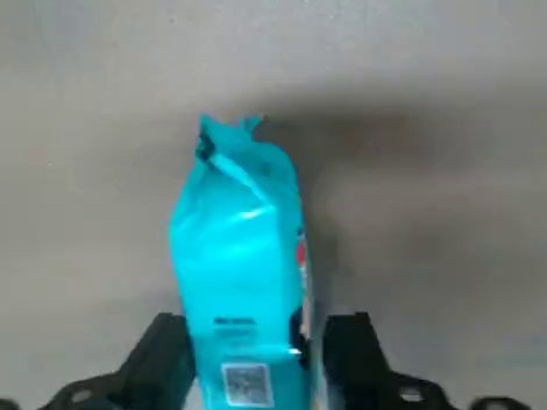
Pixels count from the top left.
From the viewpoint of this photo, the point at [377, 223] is 170 millimeters away.
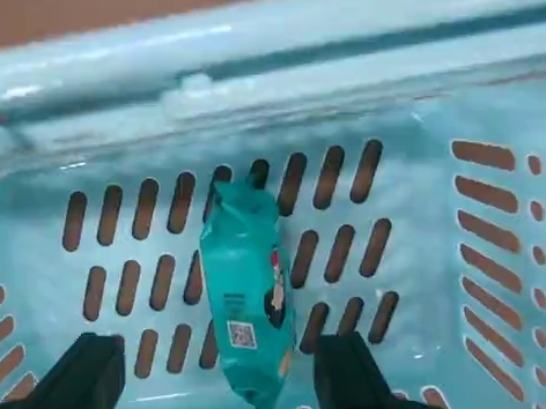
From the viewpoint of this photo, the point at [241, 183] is 257 millimeters away.
